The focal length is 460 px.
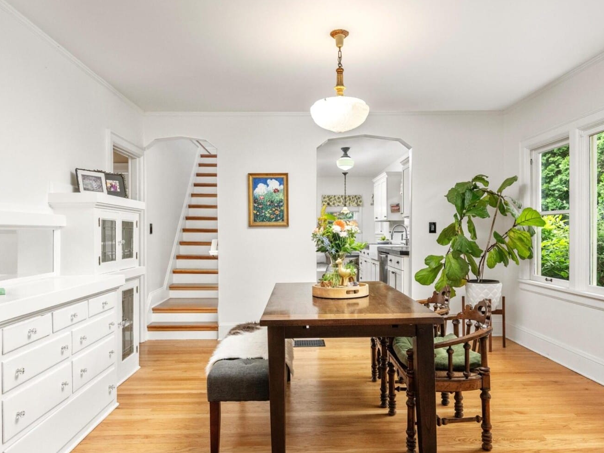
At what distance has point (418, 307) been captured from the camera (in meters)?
2.50

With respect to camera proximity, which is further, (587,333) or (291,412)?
(587,333)

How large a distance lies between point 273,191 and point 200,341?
183cm

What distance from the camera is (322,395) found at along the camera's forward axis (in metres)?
3.26

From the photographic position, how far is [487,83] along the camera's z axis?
163 inches

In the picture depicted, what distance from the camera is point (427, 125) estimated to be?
5171mm

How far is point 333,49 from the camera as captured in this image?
3330 millimetres

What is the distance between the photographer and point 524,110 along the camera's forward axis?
4.73m

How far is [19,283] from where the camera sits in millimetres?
2759

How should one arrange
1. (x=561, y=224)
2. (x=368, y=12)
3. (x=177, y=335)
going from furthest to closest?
(x=177, y=335), (x=561, y=224), (x=368, y=12)

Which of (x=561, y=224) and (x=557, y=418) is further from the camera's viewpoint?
(x=561, y=224)

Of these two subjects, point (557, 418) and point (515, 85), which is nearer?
point (557, 418)

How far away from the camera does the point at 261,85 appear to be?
4142 millimetres

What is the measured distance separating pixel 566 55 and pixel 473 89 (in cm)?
91

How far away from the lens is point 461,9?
2759 millimetres

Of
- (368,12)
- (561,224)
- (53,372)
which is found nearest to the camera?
(53,372)

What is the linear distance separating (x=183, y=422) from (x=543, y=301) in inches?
136

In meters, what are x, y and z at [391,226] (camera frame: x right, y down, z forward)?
(1.87, 0.01, 9.58)

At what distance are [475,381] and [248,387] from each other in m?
1.19

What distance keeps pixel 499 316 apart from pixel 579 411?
220 centimetres

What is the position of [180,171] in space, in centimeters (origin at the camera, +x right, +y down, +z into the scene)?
(-179, -81, 674)

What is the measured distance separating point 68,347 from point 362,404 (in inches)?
73.8

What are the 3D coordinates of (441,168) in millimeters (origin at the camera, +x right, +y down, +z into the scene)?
(1574, -651, 5162)
